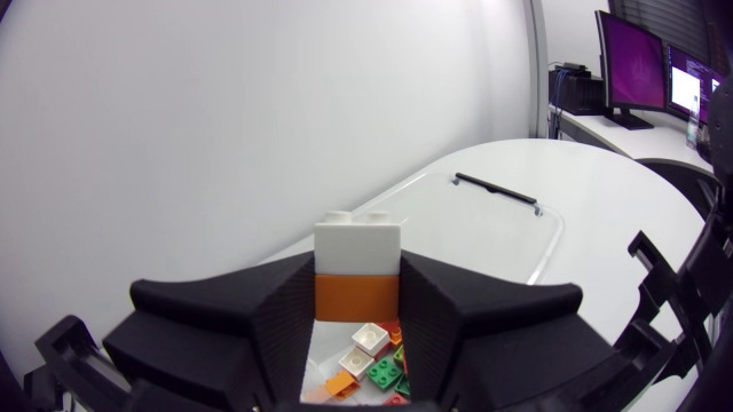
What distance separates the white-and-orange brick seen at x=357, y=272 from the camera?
approximately 9.2 centimetres
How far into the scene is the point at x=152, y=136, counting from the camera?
approximately 31.9 centimetres
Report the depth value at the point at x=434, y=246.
approximately 35.6 centimetres
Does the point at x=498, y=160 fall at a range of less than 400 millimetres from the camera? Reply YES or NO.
NO
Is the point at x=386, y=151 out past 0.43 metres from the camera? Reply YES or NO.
YES
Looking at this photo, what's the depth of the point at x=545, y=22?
approximately 127.3 centimetres
